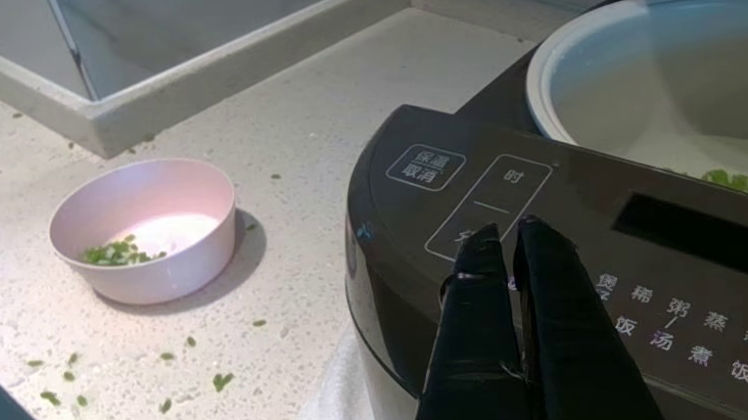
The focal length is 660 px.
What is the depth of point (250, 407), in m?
0.376
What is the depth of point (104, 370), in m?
0.396
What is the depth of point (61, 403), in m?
0.379
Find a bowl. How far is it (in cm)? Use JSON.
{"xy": [147, 208], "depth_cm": 48.8}
